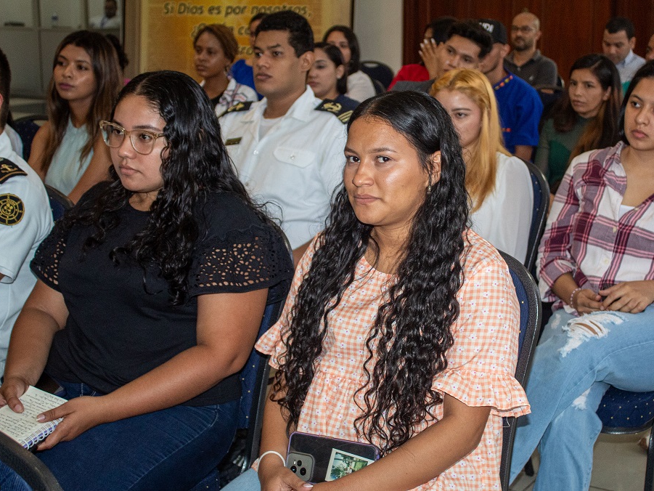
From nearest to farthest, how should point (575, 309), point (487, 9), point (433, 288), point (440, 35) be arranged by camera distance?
point (433, 288)
point (575, 309)
point (440, 35)
point (487, 9)

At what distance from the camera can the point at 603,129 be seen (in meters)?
3.40

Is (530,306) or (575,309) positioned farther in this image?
(575,309)

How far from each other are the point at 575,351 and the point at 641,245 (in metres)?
0.43

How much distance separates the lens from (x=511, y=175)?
7.82 feet

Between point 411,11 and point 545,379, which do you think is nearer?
point 545,379

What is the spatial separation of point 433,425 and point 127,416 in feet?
2.02

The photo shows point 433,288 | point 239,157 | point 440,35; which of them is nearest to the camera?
point 433,288

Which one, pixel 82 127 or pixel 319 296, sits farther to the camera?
pixel 82 127

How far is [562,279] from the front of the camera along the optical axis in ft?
6.90

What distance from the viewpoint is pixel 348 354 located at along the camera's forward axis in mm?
1352

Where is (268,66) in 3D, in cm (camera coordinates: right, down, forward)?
(-23, -69, 285)

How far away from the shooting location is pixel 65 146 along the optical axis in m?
3.04

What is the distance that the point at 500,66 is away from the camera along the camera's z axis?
13.8ft

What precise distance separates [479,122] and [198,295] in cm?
130

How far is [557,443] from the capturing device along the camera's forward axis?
1.74 m

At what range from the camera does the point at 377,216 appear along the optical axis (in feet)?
4.30

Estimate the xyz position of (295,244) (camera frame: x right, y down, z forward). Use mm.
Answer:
(-112, -4, 2646)

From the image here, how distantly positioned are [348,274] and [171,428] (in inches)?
19.0

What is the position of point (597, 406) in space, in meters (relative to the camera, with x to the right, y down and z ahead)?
(0.66, 0.39, 1.80)

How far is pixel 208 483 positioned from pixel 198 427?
16cm

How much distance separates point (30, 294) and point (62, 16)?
7.86m

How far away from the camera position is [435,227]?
4.33ft
